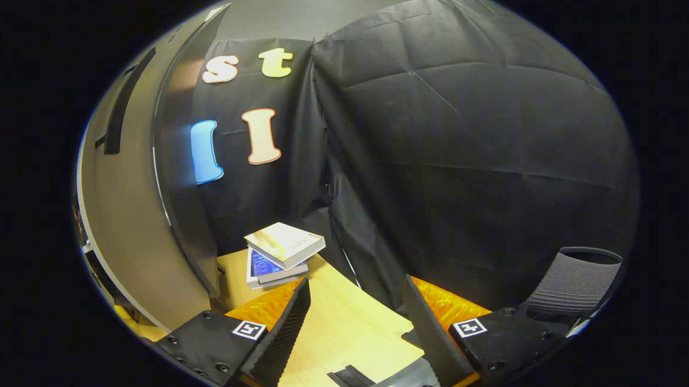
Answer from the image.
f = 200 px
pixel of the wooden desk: (343,335)
